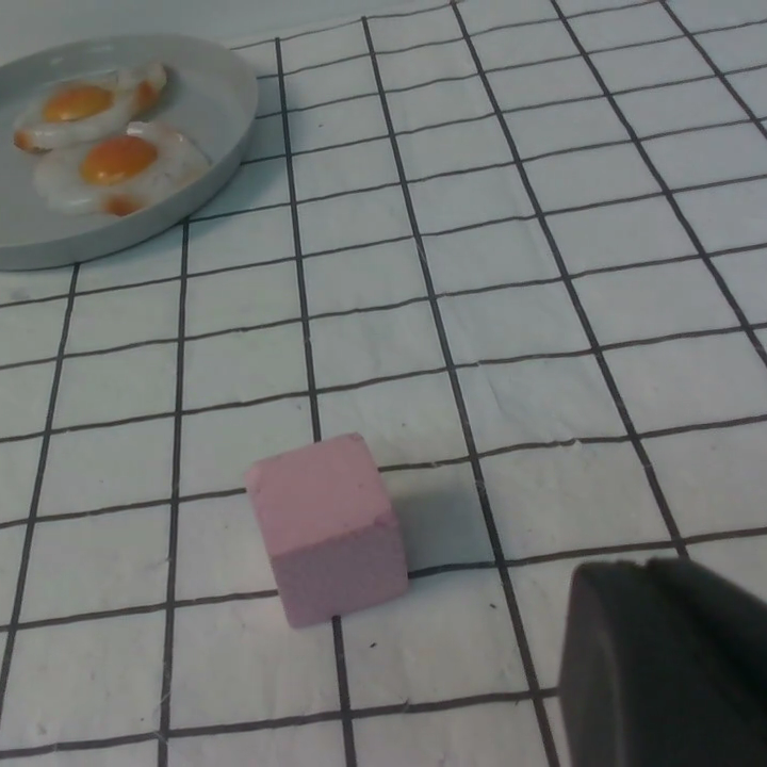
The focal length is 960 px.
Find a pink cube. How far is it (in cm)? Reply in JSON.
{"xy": [319, 496], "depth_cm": 25.4}
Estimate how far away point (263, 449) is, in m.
0.32
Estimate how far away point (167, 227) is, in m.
0.42
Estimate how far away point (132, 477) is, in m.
0.32
